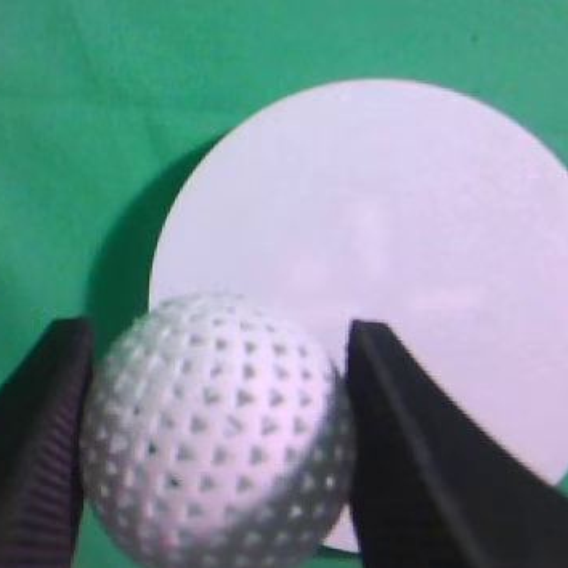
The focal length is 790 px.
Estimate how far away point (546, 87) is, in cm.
21.8
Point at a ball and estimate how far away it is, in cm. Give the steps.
Position in the image: (219, 443)
Opposite edges: (94, 385), (344, 506)
Size in the image = √((344 - 94)² + (506 - 385)²) = 278 px
True size ≈ 3.6 cm
Distance from the camera = focal length · true size / size in the image = 790 · 3.6 / 278 = 10.2 cm
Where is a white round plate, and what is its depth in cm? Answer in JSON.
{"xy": [393, 202], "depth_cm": 21.2}
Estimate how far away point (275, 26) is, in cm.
23.2
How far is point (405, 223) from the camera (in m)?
0.211
